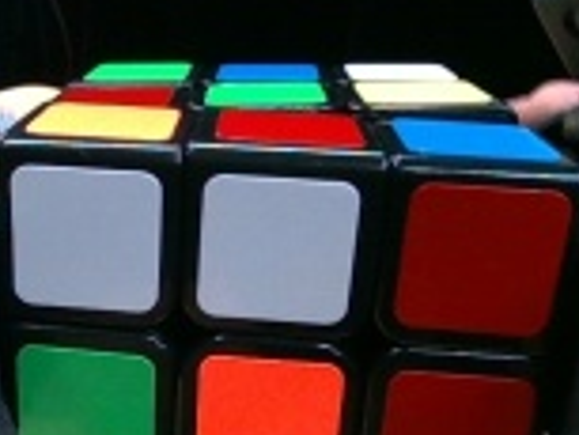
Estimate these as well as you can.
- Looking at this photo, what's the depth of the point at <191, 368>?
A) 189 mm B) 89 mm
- B)
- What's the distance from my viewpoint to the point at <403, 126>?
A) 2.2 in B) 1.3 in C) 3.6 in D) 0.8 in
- C)
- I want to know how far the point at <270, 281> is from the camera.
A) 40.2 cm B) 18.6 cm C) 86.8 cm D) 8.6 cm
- D)
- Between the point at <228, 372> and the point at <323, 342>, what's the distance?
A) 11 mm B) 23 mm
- A)
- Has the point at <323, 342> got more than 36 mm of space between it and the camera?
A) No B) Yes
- B)
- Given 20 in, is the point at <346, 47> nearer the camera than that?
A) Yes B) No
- B)
